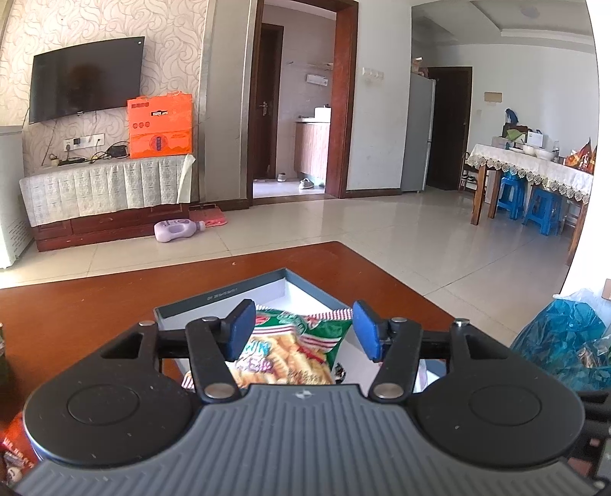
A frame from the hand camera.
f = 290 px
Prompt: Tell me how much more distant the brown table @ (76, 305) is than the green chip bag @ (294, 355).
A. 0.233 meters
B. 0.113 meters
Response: B.

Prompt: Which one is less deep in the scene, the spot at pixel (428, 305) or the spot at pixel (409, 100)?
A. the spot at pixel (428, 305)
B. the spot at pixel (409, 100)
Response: A.

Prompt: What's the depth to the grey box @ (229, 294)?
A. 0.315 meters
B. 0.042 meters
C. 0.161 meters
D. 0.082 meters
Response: A.

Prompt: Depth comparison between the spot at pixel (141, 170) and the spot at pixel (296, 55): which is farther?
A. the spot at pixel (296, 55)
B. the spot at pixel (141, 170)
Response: A.

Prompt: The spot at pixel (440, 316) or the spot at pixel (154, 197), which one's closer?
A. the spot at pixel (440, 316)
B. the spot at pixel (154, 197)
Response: A.

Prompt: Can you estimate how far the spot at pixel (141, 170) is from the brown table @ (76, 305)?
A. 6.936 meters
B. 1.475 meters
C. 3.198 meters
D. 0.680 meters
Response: B.

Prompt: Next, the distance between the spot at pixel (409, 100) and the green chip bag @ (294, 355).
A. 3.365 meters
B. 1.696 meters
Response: A.

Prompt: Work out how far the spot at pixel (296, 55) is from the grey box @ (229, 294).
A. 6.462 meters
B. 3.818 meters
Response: B.

